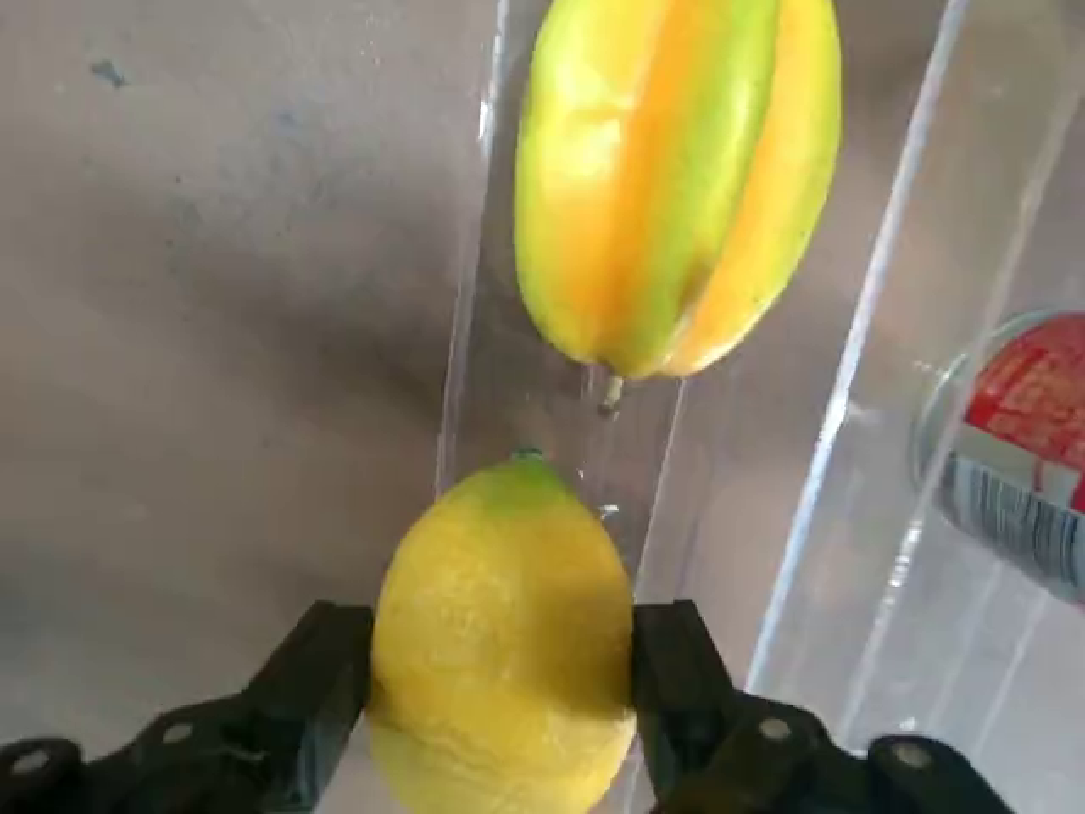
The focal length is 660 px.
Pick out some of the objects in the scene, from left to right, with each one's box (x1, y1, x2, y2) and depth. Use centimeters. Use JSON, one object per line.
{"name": "clear plastic container", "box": [437, 0, 1085, 814], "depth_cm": 22.7}
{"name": "red tin can", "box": [914, 312, 1085, 602], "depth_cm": 11.3}

